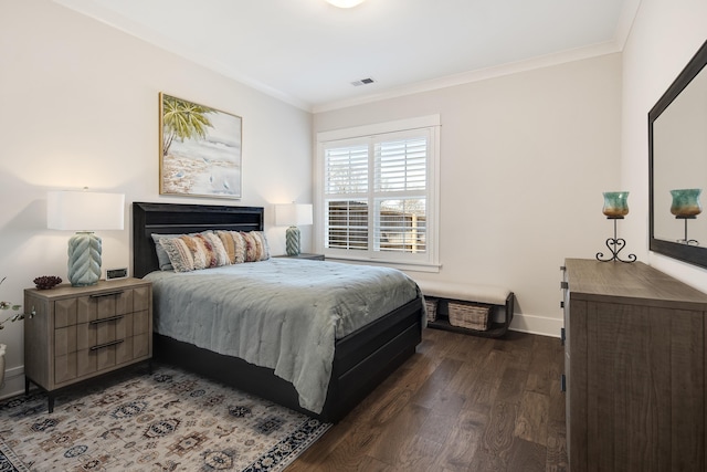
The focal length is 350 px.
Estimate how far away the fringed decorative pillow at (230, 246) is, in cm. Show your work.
Edge pixels: (225, 230), (241, 263)
Real span ≈ 36.0 cm
Apparent span = sqrt((241 - 225)^2 + (263 - 230)^2) = 37 px
Distance = focal length * real span / apparent span = 350 * 36.0 / 37 = 340.5 cm
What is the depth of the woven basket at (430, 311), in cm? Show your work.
Edge pixels: (431, 297), (431, 322)
Real span ≈ 26.8 cm
Apparent span = 322 - 297 = 25 px
Distance = focal length * real span / apparent span = 350 * 26.8 / 25 = 375.2 cm
